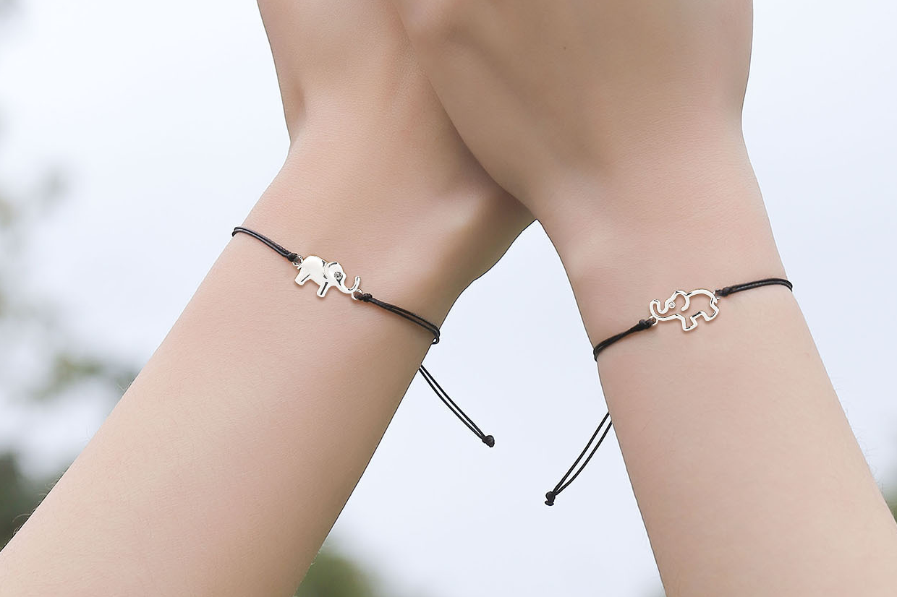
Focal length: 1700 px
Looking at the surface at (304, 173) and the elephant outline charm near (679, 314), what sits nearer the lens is the elephant outline charm near (679, 314).
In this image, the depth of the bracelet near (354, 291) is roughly 19 inches.
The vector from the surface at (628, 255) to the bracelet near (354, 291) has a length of 3 inches.
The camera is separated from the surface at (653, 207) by 18 inches.
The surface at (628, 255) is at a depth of 18 inches.
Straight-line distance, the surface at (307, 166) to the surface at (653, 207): 4 inches.
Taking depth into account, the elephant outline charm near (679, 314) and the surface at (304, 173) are 5 inches apart.
